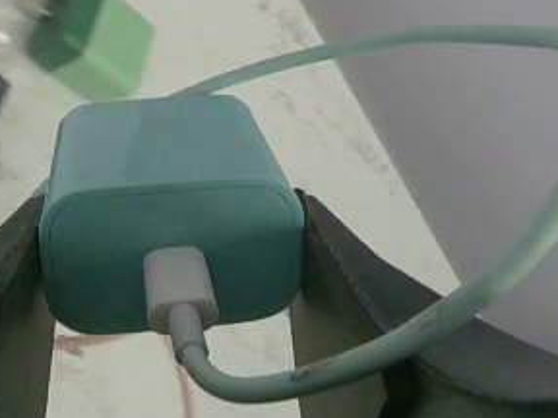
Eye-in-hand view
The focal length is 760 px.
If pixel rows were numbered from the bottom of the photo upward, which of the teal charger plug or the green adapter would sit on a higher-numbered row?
The green adapter.
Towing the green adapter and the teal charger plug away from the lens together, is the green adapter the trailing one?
No.
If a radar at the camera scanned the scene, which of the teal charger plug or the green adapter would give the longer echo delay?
The green adapter.
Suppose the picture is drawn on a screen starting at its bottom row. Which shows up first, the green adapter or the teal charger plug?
The teal charger plug.
